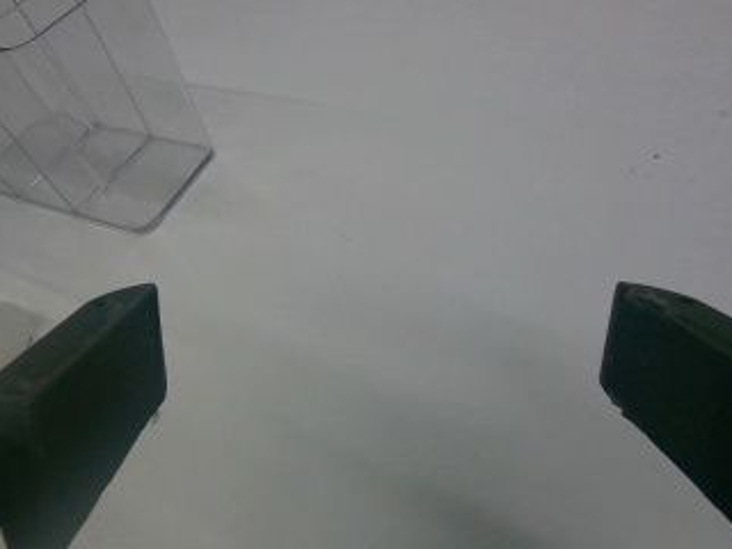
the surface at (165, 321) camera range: 18.4cm
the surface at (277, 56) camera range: 28.7cm
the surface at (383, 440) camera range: 15.0cm
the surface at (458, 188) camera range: 20.7cm
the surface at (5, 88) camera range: 15.7cm
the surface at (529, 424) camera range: 14.8cm
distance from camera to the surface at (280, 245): 19.9cm
